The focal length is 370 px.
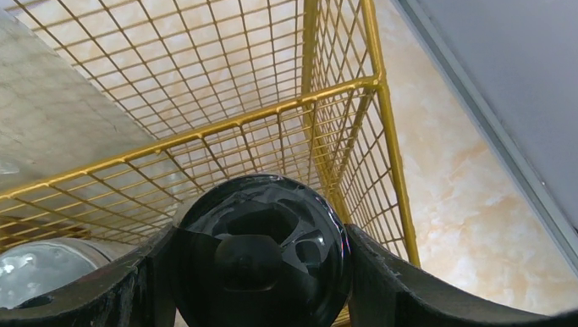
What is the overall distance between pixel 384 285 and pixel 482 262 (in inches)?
9.76

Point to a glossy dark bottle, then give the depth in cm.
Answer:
[257,268], 11.5 cm

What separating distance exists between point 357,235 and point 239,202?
43 millimetres

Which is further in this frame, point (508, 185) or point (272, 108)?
point (508, 185)

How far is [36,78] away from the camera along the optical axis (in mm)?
119

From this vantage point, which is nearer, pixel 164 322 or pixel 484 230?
pixel 164 322

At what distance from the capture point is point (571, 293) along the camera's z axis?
0.29 metres

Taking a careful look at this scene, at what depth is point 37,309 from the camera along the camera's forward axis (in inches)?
2.46

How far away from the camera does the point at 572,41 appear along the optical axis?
0.870ft

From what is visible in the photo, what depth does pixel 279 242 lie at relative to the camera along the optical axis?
0.12 m

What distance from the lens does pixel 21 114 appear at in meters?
0.11

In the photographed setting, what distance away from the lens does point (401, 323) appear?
8.0cm

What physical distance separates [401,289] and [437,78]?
0.30 m

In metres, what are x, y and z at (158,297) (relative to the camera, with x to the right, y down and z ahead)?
(-0.038, 0.039, 0.103)

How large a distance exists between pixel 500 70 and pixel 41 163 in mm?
358

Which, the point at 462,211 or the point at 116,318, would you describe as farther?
the point at 462,211

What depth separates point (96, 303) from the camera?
0.226 feet

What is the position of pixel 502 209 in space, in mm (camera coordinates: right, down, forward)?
(177, 39, 307)

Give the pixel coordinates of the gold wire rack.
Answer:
(254, 127)
